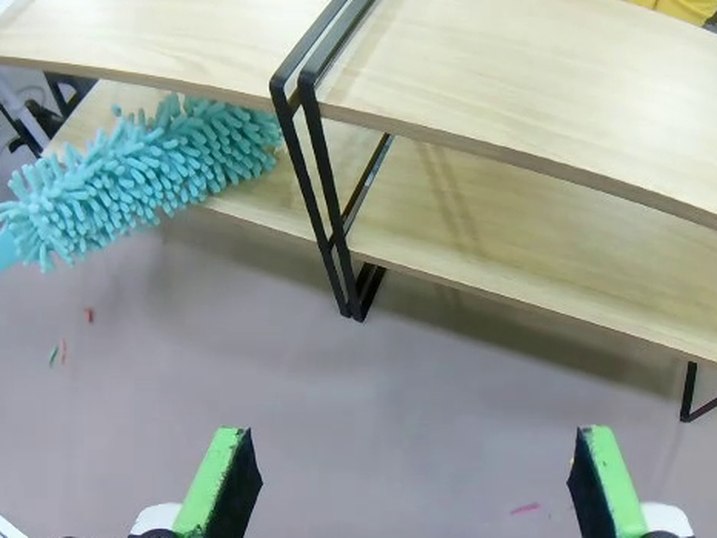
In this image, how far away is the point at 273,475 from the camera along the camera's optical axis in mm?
562

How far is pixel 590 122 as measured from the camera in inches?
12.34

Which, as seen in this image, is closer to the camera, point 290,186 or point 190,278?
point 290,186

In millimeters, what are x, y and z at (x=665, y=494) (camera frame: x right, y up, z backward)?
(328, -243, -499)

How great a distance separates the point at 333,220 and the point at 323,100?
13.6cm

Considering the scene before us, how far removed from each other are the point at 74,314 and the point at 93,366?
86mm

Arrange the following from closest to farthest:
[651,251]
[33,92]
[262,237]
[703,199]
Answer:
[703,199], [651,251], [262,237], [33,92]

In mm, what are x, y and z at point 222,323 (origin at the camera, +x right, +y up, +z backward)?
(-164, -65, -653)

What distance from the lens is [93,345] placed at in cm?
65.8

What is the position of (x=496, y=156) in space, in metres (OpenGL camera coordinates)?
(0.081, 0.067, -0.317)

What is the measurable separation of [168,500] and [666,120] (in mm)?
598

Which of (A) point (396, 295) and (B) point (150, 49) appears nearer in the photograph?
(B) point (150, 49)

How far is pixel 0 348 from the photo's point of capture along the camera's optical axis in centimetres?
67.2

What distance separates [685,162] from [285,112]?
25.4 centimetres

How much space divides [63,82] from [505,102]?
217.0cm

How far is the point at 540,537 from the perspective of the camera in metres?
0.500

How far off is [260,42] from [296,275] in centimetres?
34.0

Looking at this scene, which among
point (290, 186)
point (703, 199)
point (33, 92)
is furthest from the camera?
point (33, 92)

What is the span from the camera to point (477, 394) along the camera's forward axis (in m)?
0.580

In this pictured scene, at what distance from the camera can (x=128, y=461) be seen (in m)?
0.584

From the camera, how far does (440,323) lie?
2.043 ft

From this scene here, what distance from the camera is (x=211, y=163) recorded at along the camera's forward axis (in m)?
0.496

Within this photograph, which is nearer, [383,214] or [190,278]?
[383,214]
